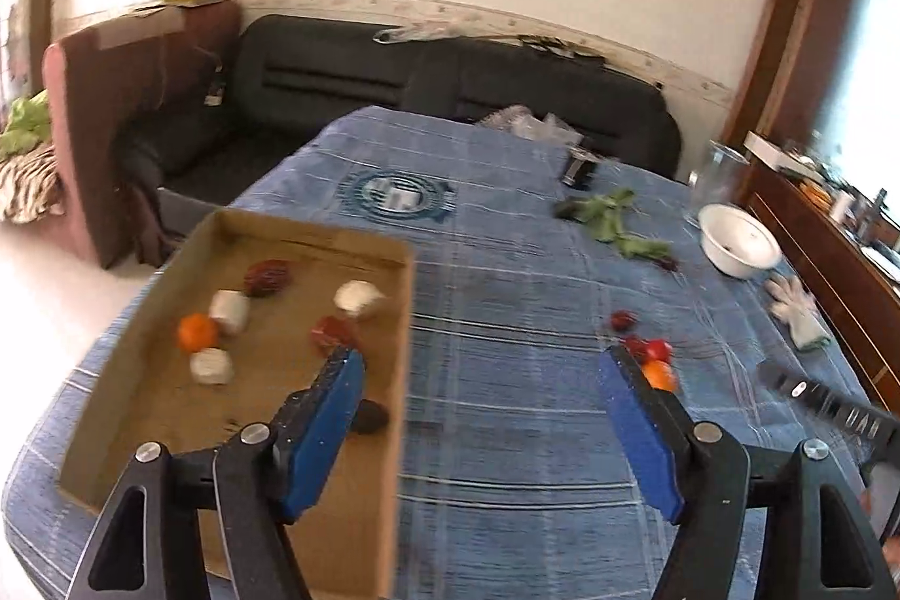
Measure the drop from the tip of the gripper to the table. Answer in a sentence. I'd estimate 159 millimeters.
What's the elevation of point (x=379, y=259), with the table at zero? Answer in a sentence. Its height is 19 millimeters.
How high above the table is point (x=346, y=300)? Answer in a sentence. It's 25 millimeters up.
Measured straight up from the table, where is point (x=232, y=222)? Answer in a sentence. It's 35 millimeters up.
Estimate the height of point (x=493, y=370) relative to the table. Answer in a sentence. Its height is 0 millimeters.
